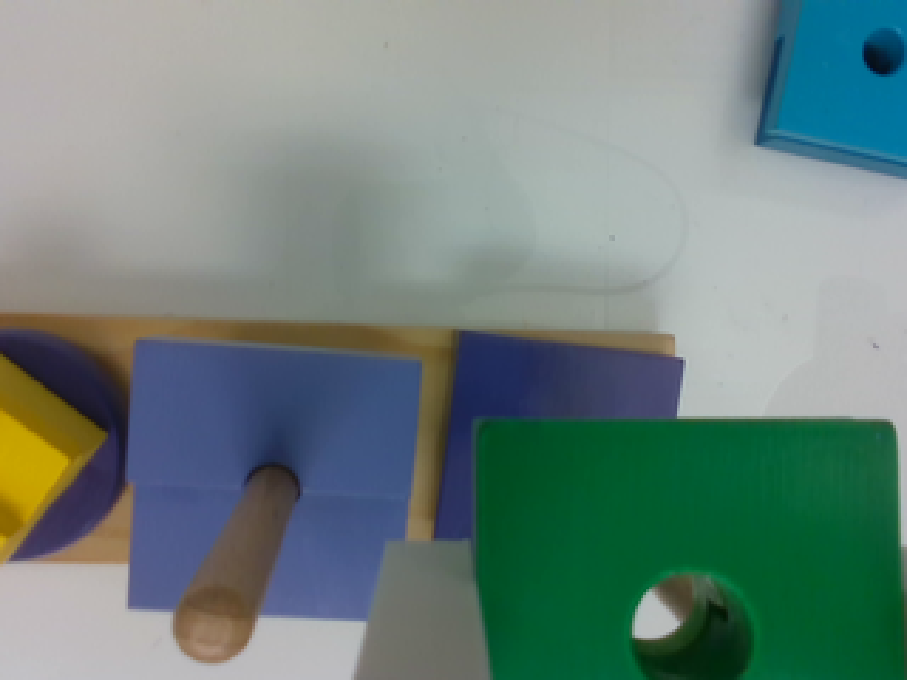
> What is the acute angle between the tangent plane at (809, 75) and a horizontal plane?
around 1°
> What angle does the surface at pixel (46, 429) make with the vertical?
around 8°
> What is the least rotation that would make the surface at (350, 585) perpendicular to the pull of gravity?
around 9°
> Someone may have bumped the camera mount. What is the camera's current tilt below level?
around 84°
